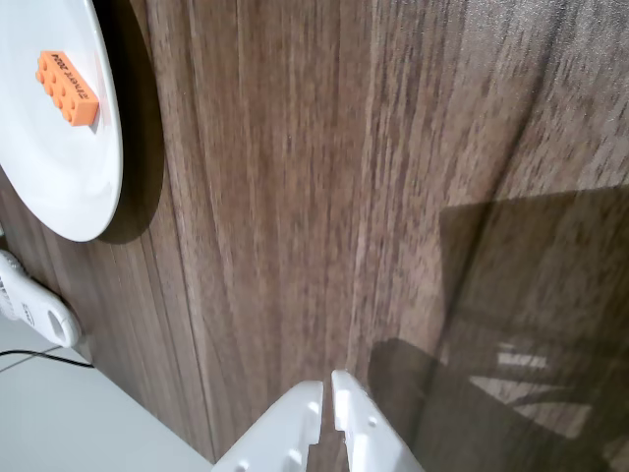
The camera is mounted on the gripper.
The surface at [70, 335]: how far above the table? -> around 1.5 centimetres
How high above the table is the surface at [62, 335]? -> around 1.8 centimetres
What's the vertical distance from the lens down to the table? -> around 10.8 centimetres
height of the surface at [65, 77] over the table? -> around 1.8 centimetres
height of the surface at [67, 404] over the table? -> around 3.8 centimetres
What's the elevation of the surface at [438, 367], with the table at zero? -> around 0.0 centimetres
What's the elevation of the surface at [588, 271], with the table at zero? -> around 0.0 centimetres
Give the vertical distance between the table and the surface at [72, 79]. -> around 1.5 centimetres
